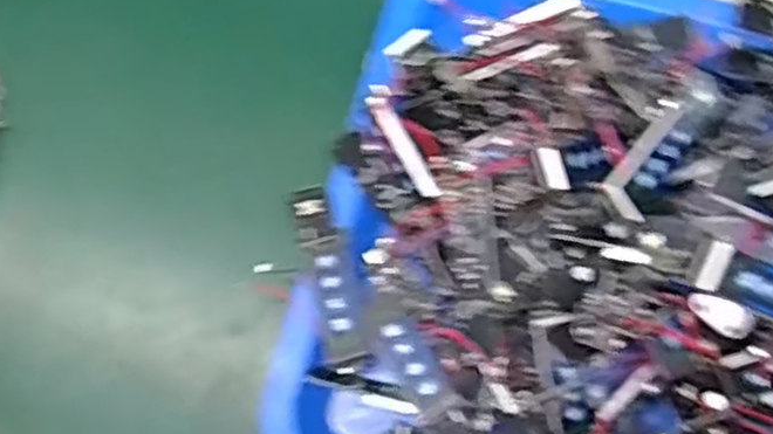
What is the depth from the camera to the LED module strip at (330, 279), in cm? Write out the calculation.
Edge pixels: (312, 188), (353, 369)
Real size parallel to the image plane ≈ 8.0 cm
Apparent size = √((353 - 312)² + (369 - 188)²) = 186 px
Focal length ≈ 860 px
Depth = focal length × real size / apparent size = 860 × 8.0 / 186 = 37.0 cm
